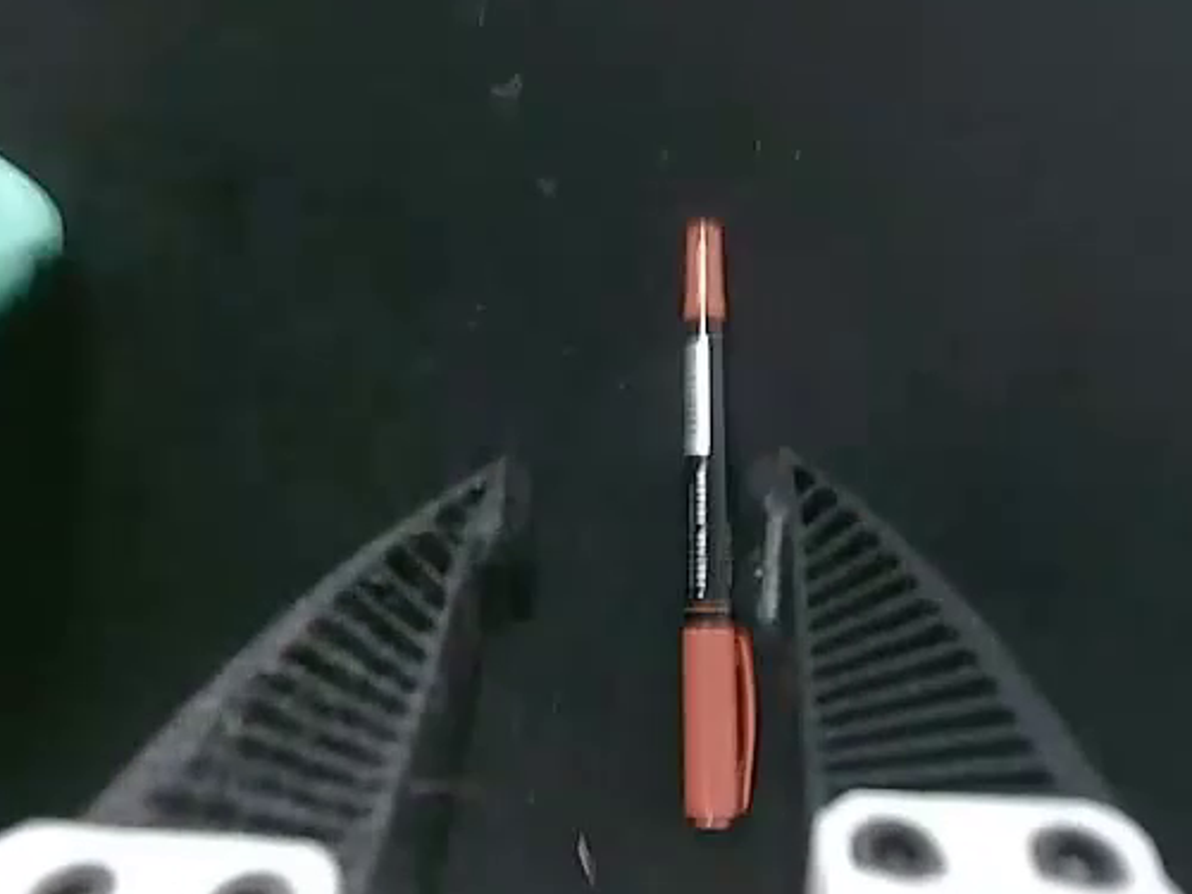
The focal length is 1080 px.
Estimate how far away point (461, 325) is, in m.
0.263
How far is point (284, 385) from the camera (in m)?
0.248
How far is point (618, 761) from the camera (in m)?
0.237
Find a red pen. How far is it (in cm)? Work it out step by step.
Position in the image: (702, 513)
Opposite edges: (718, 220), (718, 828)
Size in pixels = 828 − 220 = 608 px
True size ≈ 14.8 cm
Distance from the camera = focal length × true size / size in pixels = 1080 × 14.8 / 608 = 26.3 cm
